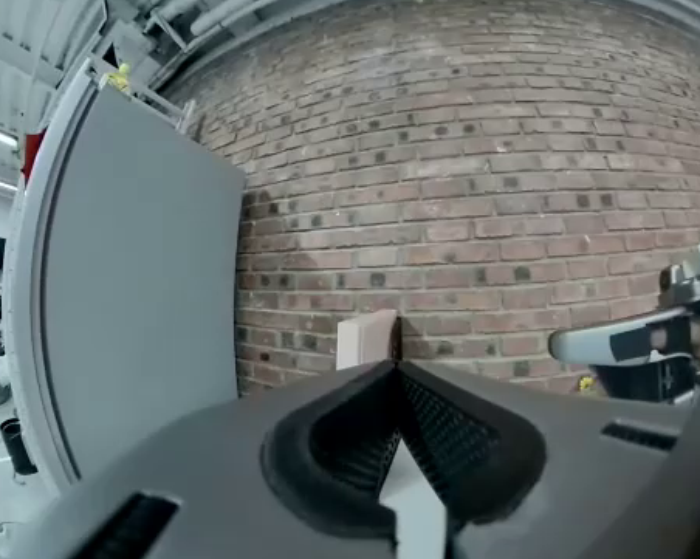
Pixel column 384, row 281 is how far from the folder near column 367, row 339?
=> 226 millimetres
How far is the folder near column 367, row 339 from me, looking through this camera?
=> 398 millimetres
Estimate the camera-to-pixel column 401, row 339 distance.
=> 573 millimetres
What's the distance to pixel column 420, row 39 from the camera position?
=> 553 millimetres
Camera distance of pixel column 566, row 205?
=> 414 millimetres
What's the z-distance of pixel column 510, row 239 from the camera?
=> 476 millimetres
